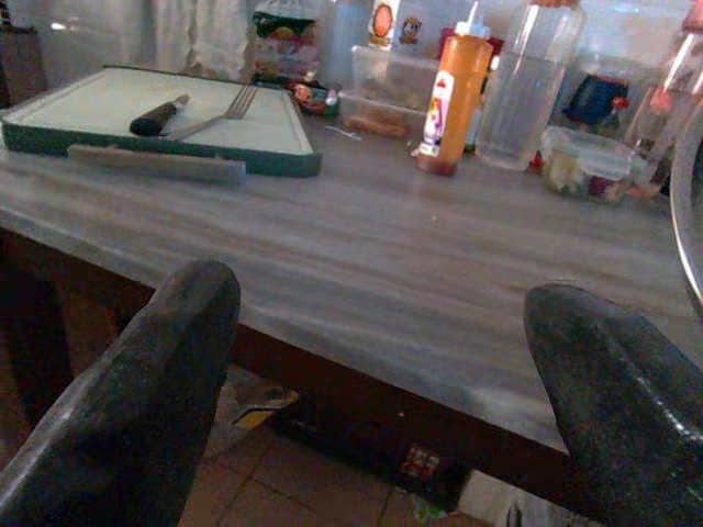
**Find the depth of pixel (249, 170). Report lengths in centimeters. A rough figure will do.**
41 centimeters

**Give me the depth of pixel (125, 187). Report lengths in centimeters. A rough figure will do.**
34 centimeters

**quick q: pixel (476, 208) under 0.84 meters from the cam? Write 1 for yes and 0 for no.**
1

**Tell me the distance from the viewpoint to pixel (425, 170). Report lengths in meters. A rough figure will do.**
0.52 meters

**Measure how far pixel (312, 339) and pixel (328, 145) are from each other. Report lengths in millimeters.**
352 millimeters

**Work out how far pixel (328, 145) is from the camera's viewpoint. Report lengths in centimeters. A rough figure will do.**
54 centimeters

